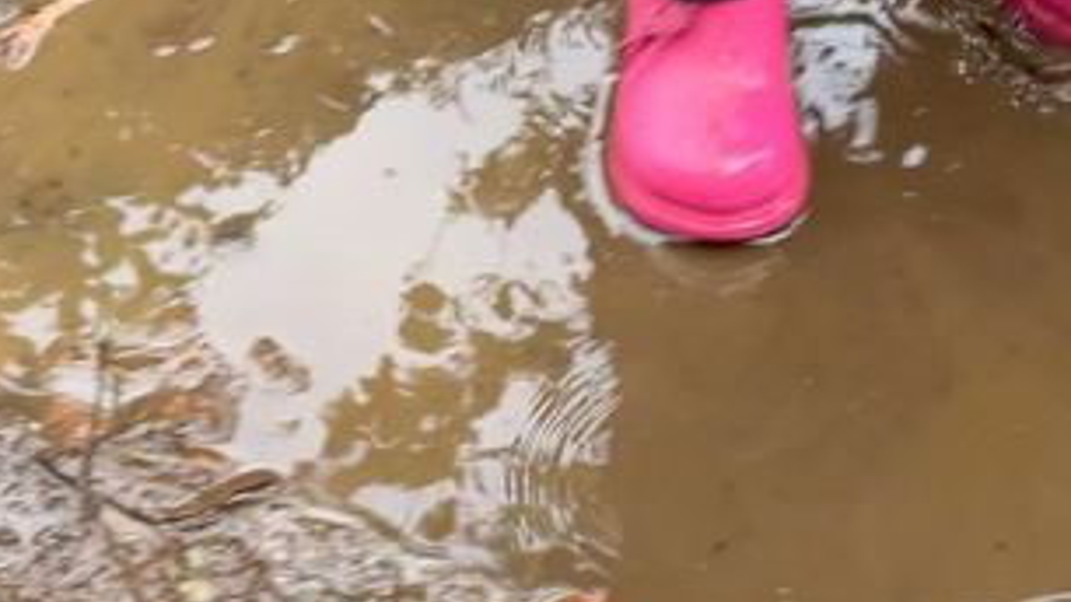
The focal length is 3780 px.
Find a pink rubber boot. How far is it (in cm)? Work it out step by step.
Position in the image: (708, 117)
Opposite edges: (698, 5), (719, 243)
Apparent size = sqrt((719 - 698)^2 + (243 - 5)^2) = 239 px
Real size ≈ 9.8 cm
Distance = focal length * real size / apparent size = 3780 * 9.8 / 239 = 155.0 cm
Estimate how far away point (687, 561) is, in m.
1.42
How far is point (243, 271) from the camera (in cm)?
154.9
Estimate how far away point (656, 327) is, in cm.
151.3
